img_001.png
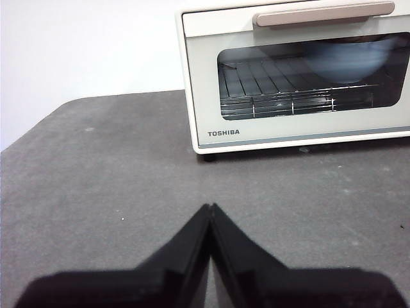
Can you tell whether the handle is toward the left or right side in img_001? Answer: right
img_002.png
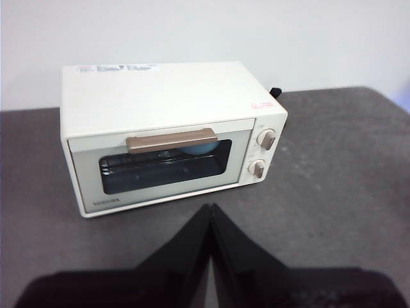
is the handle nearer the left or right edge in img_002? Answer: left
